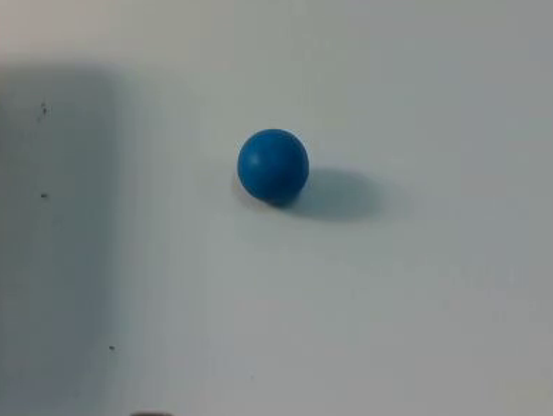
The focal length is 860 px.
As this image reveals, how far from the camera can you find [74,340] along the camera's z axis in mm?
449

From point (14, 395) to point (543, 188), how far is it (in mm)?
335

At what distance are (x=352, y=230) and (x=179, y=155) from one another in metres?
0.122

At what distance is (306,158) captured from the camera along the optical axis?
51.1cm

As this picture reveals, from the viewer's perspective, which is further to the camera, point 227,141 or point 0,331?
point 227,141

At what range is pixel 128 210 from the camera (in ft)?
1.688

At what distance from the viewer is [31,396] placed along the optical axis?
0.425 meters

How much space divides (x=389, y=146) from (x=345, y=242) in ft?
0.288

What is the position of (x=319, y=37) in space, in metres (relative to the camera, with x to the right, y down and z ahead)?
(0.031, -0.124, 0.639)

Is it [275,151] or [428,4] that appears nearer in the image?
[275,151]

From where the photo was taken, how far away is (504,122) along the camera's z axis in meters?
0.585

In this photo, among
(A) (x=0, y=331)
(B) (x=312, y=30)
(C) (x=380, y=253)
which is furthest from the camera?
(B) (x=312, y=30)

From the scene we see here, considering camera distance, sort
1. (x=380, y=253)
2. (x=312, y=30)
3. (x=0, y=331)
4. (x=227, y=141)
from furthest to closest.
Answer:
(x=312, y=30)
(x=227, y=141)
(x=380, y=253)
(x=0, y=331)

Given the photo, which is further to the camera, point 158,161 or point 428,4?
point 428,4

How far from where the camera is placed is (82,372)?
1.431 ft

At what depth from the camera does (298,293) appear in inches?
18.86

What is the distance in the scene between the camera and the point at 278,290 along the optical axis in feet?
1.574

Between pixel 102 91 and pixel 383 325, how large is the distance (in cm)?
25.7

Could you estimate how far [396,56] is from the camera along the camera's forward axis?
629 millimetres

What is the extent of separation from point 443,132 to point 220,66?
0.160 metres

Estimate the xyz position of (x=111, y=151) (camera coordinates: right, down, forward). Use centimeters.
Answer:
(-10.6, -3.7, 54.9)

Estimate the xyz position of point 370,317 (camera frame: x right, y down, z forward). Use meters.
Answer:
(0.051, 0.059, 0.471)

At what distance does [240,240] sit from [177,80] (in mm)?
152
